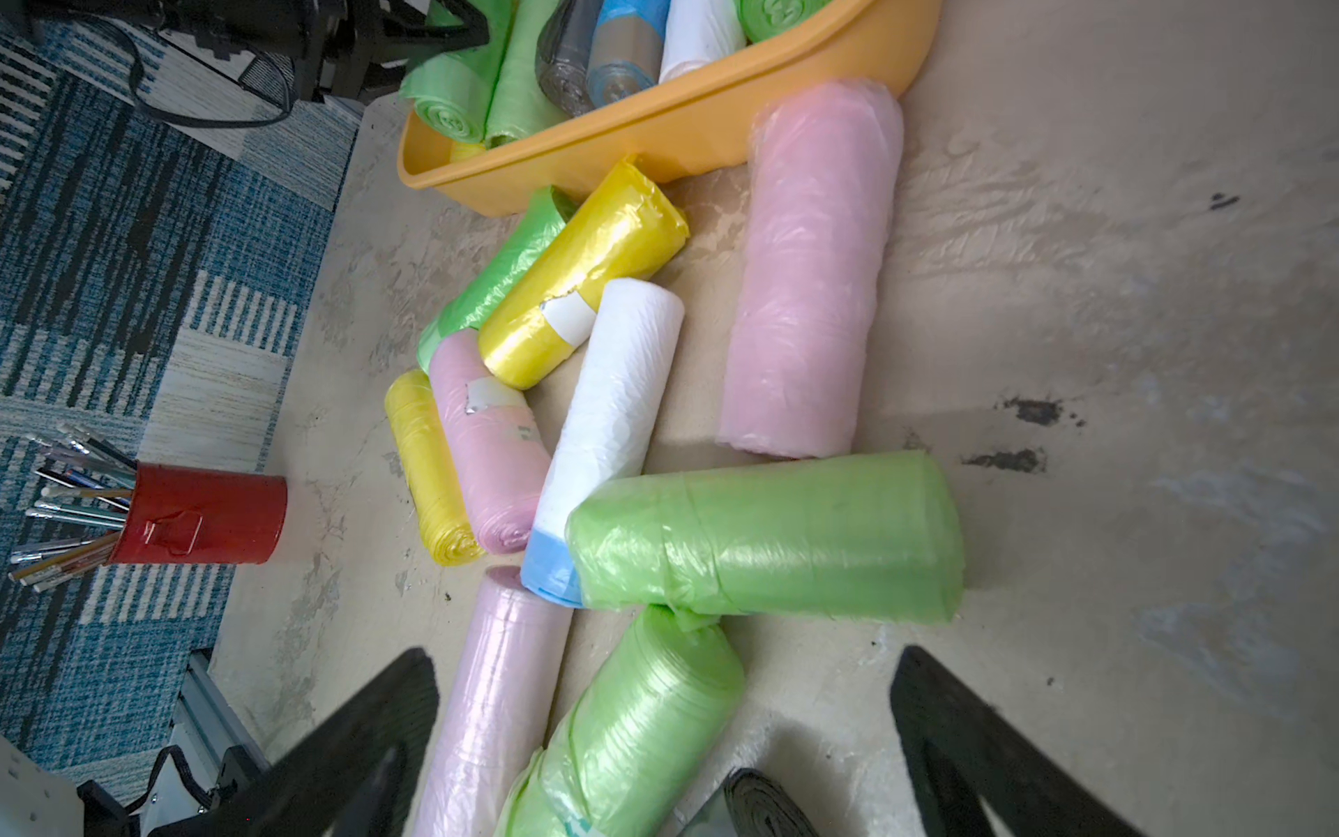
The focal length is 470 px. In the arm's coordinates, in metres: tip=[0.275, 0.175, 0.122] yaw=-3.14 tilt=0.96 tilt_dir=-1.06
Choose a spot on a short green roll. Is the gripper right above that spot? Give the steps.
Short green roll: at (768, 535)
Where the gripper would land: (826, 640)
Gap right in the picture ≈ -0.001 m
Gap up in the picture ≈ 0.033 m
Picture right, in the arm's axes = (cos(yaw), sin(yaw)) = (cos(-3.14), sin(-3.14)) = (-1.000, -0.002)
Picture up, in the arm's axes = (-sin(yaw), cos(yaw)) = (0.002, -1.000)
Move = gap right × picture right + gap up × picture up = -0.001 × (-1.000, -0.002) + 0.033 × (0.002, -1.000) = (0.001, -0.033) m
Goal = tip + move = (0.275, 0.175) + (0.001, -0.033) = (0.276, 0.142) m
Distance to move = √(0.001² + (-0.033)²) = 0.033 m
Lined up (within 0.02 m)? 0.033 ≥ 0.02, so no
